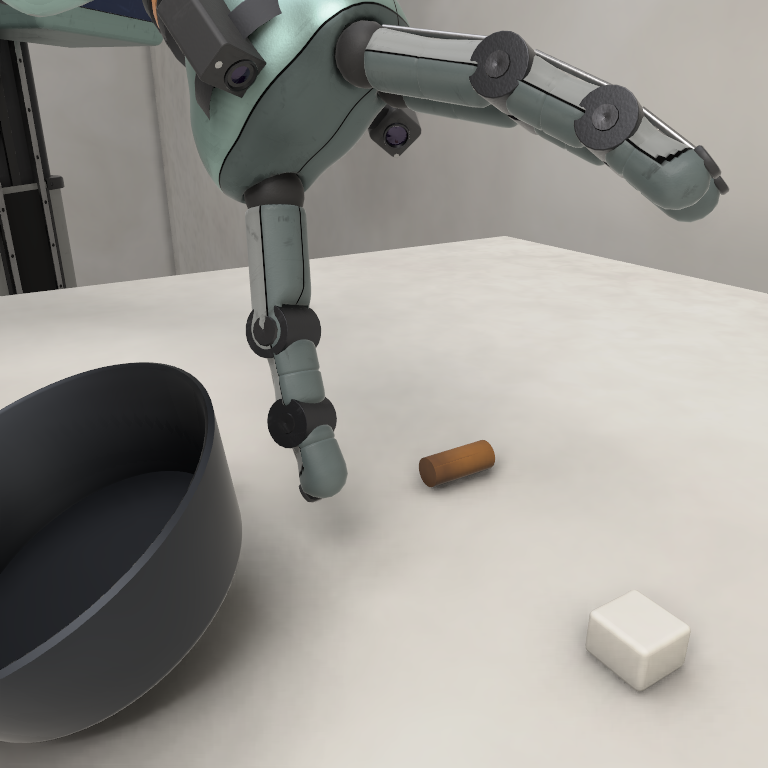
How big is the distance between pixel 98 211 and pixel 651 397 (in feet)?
9.25

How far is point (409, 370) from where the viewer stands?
45.2cm

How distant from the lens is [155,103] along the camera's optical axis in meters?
2.78

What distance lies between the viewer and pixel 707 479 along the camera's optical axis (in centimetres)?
31.9

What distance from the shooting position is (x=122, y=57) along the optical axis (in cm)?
266.4

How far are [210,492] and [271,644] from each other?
6.9 centimetres

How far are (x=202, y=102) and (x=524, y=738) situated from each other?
0.732 feet

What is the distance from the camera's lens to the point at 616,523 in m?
0.28

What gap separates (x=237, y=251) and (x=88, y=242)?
0.89 metres

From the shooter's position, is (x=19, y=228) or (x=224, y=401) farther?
(x=19, y=228)

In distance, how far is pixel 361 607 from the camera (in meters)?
0.24

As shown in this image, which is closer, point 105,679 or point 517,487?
point 105,679

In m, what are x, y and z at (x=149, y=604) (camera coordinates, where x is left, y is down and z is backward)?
(0.057, 0.053, -0.165)

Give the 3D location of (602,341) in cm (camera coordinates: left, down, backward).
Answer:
(-16.2, -3.2, -50.8)

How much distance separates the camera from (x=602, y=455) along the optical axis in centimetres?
34.1

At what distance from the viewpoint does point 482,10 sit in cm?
110.6

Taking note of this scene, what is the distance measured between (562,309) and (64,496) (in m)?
0.45

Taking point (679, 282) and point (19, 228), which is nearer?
point (679, 282)

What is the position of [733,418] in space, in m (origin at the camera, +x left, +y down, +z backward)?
(-0.195, 0.019, -0.381)

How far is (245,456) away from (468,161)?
3.259ft

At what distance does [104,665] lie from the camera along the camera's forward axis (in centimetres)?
16.4

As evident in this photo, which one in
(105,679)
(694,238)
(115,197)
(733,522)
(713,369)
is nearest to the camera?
(105,679)

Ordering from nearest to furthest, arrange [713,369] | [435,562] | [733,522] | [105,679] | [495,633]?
[105,679]
[495,633]
[435,562]
[733,522]
[713,369]
